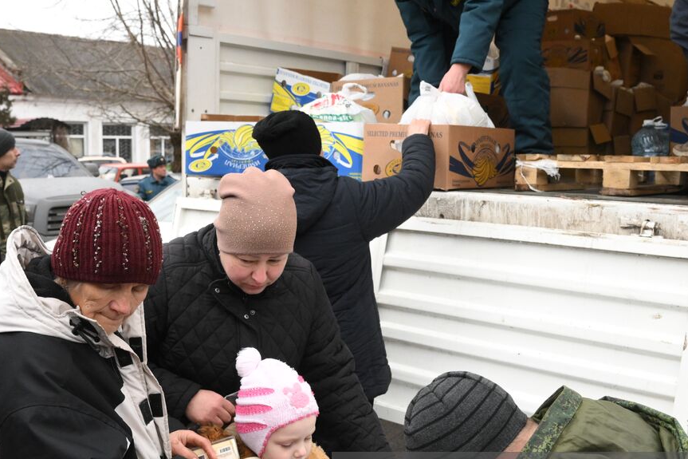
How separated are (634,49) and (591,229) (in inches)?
135

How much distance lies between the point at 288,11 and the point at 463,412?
12.7ft

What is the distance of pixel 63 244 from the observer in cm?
157

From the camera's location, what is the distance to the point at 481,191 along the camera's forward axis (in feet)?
12.0

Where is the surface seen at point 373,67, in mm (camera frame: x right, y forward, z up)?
(212, 5546, 1168)

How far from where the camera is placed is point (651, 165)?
3300 millimetres

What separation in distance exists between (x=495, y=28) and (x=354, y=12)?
1430 millimetres

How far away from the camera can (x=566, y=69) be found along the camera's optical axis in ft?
15.9

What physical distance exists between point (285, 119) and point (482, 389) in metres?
1.58

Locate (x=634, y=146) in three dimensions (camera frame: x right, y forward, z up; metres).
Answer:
(1.73, 4.58, 0.49)

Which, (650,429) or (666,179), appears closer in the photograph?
(650,429)

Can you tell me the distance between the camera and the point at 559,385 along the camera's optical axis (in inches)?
118

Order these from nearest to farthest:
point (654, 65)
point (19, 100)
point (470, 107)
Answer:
1. point (470, 107)
2. point (654, 65)
3. point (19, 100)

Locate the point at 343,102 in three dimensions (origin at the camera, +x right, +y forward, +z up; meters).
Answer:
(-0.01, 3.92, 0.65)

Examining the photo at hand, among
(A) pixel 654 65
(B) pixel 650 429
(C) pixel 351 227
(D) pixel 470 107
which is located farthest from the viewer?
(A) pixel 654 65

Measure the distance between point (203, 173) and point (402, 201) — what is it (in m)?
1.58

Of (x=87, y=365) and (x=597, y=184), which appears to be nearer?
(x=87, y=365)

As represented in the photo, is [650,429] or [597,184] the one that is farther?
[597,184]

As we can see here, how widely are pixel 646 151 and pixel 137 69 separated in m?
12.0

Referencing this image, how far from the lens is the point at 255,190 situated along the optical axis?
212 cm

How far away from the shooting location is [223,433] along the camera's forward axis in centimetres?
194

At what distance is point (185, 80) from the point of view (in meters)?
4.32

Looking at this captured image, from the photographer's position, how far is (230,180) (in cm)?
218
